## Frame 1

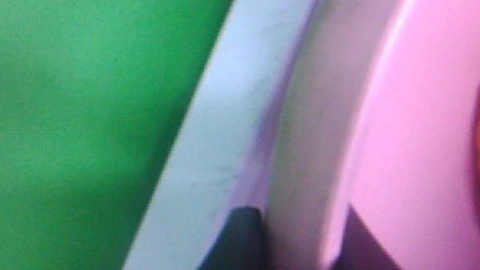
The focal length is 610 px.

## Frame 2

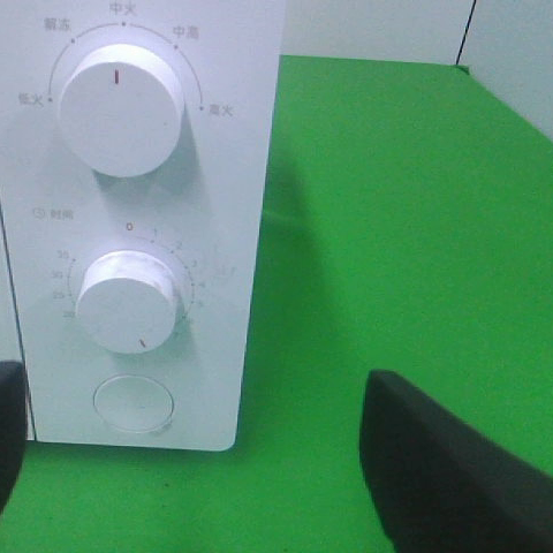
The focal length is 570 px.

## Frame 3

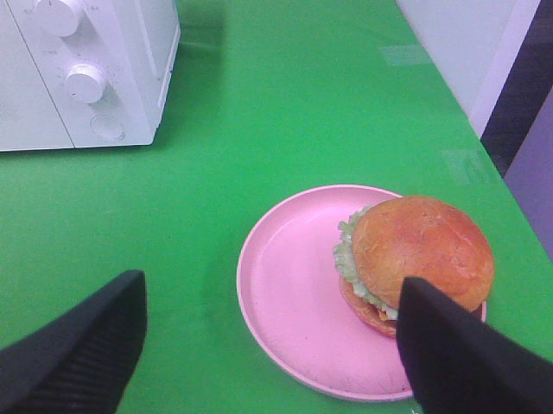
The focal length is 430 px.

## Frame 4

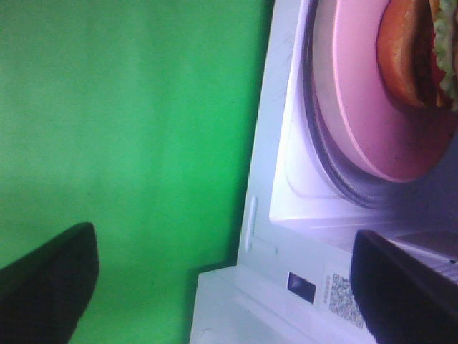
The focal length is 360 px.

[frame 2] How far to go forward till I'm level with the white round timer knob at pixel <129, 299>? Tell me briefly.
About 3.3 in along the axis.
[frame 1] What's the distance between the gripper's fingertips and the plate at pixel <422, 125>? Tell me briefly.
About 1.8 in from the plate at pixel <422, 125>.
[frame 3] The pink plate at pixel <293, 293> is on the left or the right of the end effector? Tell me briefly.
Easy: right.
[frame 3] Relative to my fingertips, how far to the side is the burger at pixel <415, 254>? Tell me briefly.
About 4.0 in right, I think.
